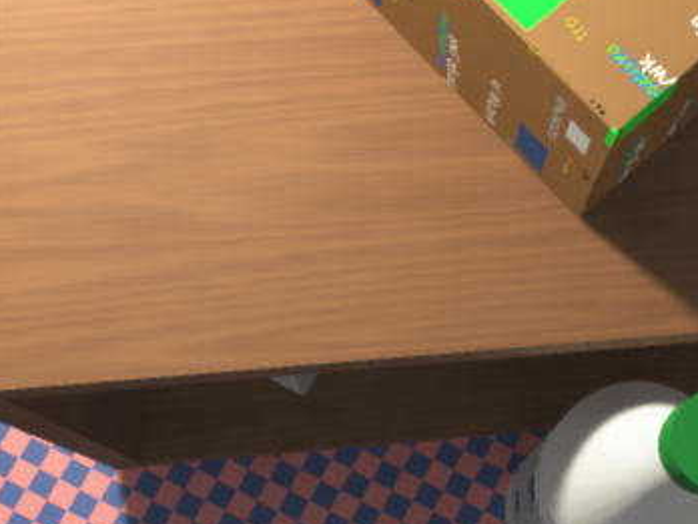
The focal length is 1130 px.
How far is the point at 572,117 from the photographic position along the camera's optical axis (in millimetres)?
344

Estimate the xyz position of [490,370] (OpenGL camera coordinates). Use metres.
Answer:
(0.078, -0.060, -0.615)

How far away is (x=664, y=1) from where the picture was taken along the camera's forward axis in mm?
337

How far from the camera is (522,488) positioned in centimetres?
51.9

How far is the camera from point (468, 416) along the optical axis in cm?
60.8

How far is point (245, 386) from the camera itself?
2.031ft

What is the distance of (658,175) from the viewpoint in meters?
0.405

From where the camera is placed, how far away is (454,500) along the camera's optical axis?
0.613m

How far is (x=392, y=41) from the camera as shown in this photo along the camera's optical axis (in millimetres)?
425

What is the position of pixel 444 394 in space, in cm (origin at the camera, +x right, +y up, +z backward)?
(5.2, -7.2, -61.2)

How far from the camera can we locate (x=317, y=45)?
42.5cm
